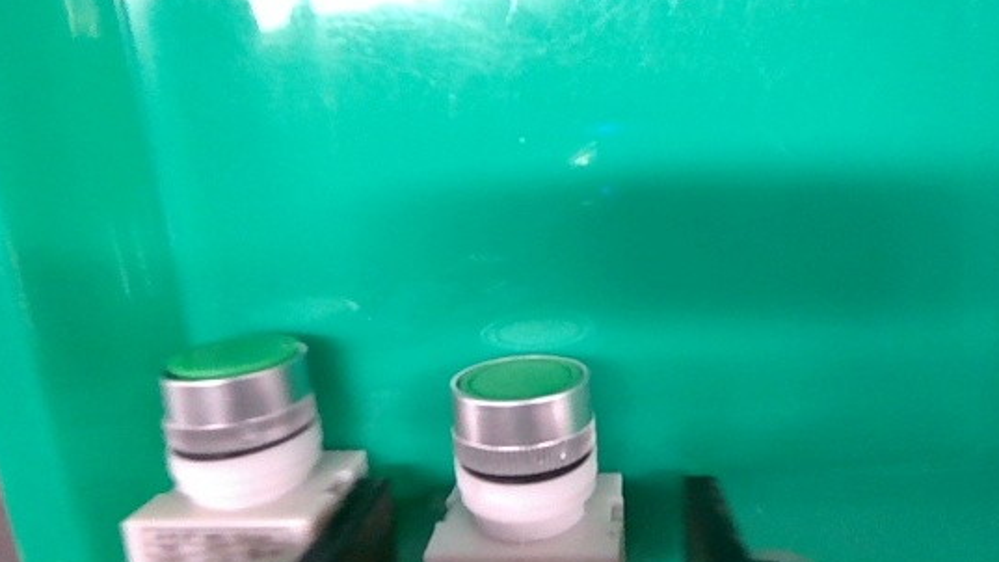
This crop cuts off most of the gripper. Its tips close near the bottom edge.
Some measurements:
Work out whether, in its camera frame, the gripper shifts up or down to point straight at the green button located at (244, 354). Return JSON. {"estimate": "up"}
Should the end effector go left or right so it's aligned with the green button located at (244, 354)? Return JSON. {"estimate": "left"}
